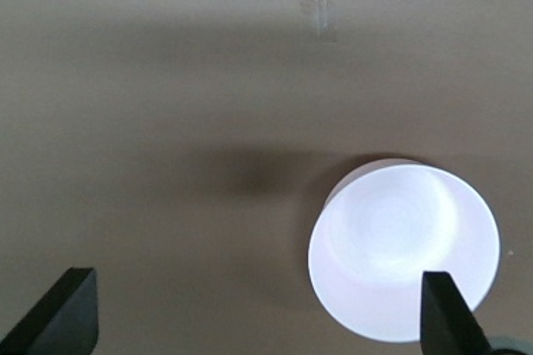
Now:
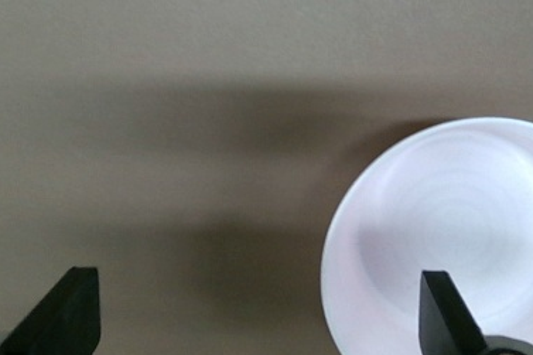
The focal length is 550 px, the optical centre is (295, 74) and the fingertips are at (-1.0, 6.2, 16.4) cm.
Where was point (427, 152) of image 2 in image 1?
[374, 176]
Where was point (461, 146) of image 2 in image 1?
[394, 171]
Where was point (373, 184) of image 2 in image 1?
[338, 195]
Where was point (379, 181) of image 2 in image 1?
[342, 193]
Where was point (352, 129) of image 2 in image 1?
[323, 160]
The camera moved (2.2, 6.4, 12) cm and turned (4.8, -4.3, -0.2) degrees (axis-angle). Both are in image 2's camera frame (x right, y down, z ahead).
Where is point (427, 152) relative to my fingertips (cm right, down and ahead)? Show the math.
Same point in image 1: (374, 176)
Lens distortion: small
With the camera's turn undone = (374, 176) rotated by (-4.8, 4.3, 0.2) degrees = (418, 227)
Parallax in y = 227 - 152 = 75 px
Pixels from centre = 227 - 74 = 153 px
Depth = (focal length × move down - pixels from centre × move ahead) / parallax = (550 × 6.4 - 153 × 12) / 75 = (3520 - 1836) / 75 = 1684 / 75 = 22.5 cm
Right of the camera = (x - centre x) × depth / focal length = (427 - 295) × 22.5 / 550 = 5.4 cm
Down from the camera = (y - centre y) × depth / focal length = (152 - 74) × 22.5 / 550 = 3.2 cm
From the fingertips = (right, down, depth) - fingertips = (5.4, 3.2, 22.5) - (-1.0, 6.2, 16.4) = (6.4, -3.0, 6.1) cm
Would closing now pinch that exact spot? no
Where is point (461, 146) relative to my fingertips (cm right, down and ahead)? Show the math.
Same point in image 1: (394, 171)
Lens distortion: small
With the camera's turn undone = (394, 171) rotated by (-4.8, 4.3, 0.2) degrees = (439, 222)
Parallax in y = 222 - 146 = 76 px
Pixels from centre = 222 - 74 = 148 px
Depth = (focal length × move down - pixels from centre × move ahead) / parallax = (550 × 6.4 - 148 × 12) / 76 = (3520 - 1776) / 76 = 1744 / 76 = 22.9 cm
Right of the camera = (x - centre x) × depth / focal length = (461 - 295) × 22.9 / 550 = 6.9 cm
Down from the camera = (y - centre y) × depth / focal length = (146 - 74) × 22.9 / 550 = 3.0 cm
From the fingertips = (right, down, depth) - fingertips = (6.9, 3.0, 22.9) - (-1.0, 6.2, 16.4) = (7.9, -3.2, 6.5) cm
Would closing now pinch that exact spot? no
